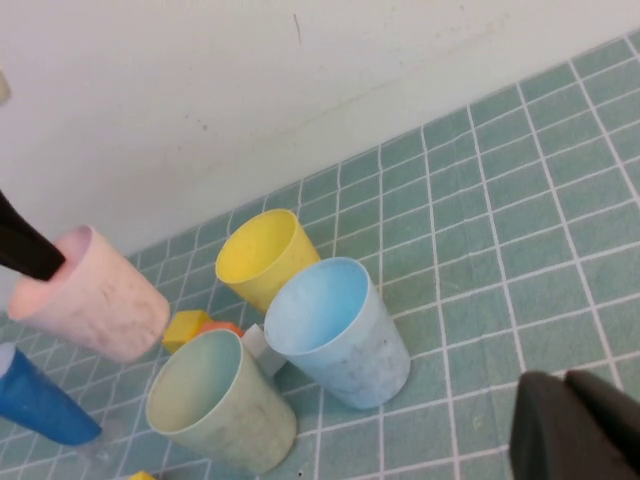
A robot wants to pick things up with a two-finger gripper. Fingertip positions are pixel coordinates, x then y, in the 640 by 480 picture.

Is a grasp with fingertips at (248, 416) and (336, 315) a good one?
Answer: No

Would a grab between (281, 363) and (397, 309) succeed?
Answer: Yes

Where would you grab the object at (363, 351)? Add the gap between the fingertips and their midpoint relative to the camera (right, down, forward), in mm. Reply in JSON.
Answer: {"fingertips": [[286, 373], [387, 287]], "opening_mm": 90, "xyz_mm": [17, 56, 410]}

